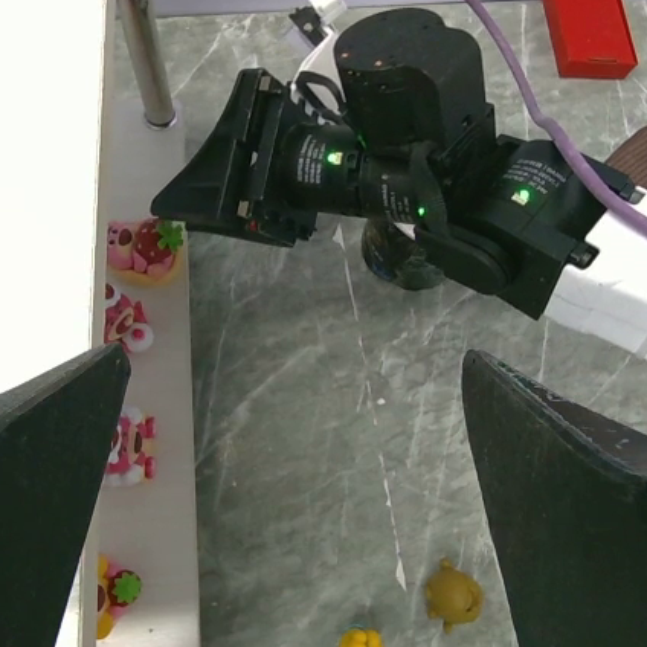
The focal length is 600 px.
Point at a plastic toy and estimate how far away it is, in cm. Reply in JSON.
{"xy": [455, 597], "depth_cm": 43.3}
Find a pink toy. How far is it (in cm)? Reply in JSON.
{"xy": [125, 324], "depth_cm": 42.5}
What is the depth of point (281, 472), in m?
0.50
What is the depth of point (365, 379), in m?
0.53
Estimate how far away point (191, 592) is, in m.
0.40
